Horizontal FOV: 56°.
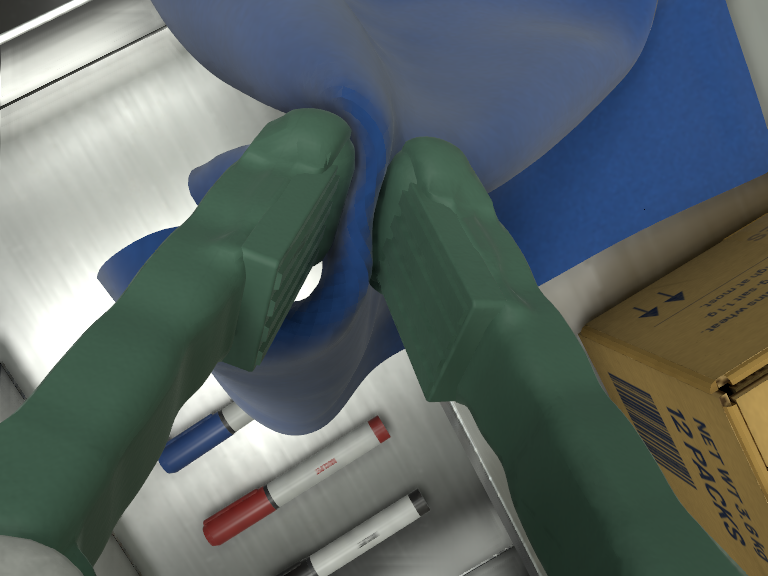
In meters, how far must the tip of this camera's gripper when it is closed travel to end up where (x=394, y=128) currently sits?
0.014

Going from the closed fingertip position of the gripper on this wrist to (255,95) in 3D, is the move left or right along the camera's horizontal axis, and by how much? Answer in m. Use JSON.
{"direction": "left", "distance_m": 0.025}

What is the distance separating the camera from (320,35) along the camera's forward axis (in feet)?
0.457

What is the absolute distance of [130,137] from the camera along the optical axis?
0.442 metres

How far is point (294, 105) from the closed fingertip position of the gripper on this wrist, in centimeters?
2.7

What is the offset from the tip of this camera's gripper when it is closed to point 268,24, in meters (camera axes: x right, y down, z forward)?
(-0.019, -0.037, 0.017)

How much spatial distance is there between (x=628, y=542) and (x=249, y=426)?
0.421 meters

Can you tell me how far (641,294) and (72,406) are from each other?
27.1 cm

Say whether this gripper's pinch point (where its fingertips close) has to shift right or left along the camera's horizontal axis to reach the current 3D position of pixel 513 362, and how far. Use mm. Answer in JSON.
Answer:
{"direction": "right", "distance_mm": 22}

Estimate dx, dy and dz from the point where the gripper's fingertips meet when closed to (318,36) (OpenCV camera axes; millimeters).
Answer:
(-8, -30, 4)

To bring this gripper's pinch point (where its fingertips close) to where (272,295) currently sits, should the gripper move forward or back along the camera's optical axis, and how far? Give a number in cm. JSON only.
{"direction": "back", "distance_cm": 3.5}

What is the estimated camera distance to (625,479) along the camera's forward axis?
8.4cm

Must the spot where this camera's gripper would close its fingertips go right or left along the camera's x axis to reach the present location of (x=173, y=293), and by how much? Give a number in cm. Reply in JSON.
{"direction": "left", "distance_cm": 2.1}

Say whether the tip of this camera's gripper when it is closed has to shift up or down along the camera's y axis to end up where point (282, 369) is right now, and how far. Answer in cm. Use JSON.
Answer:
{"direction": "down", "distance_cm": 3.5}

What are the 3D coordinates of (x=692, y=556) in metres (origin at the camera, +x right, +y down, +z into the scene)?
(0.033, 0.029, 0.078)

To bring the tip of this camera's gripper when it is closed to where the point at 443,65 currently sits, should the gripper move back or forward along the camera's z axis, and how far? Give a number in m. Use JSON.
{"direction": "forward", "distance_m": 0.081}

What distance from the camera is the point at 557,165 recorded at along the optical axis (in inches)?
11.71

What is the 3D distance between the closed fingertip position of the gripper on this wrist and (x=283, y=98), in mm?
30

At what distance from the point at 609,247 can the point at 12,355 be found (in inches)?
14.10

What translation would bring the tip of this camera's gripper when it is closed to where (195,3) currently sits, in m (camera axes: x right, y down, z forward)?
(-0.044, -0.056, 0.053)
